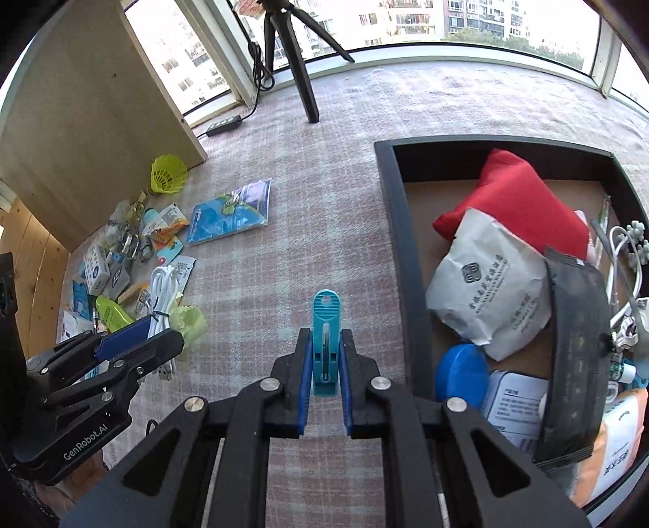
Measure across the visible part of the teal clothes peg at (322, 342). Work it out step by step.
True size ≈ 1.2 cm
Opposite edges: (312, 342), (339, 342)
Size in pixels = 339 - 312 = 27 px
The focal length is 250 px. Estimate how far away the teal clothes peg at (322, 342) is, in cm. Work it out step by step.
Distance = focal length · true size / size in pixels = 250 · 1.2 / 27 = 11.1 cm
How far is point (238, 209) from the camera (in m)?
0.240
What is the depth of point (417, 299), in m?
0.129
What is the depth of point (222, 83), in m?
0.324
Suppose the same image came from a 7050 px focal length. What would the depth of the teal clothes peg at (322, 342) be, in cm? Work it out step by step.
Distance = focal length · true size / size in pixels = 7050 · 1.2 / 27 = 313.3 cm
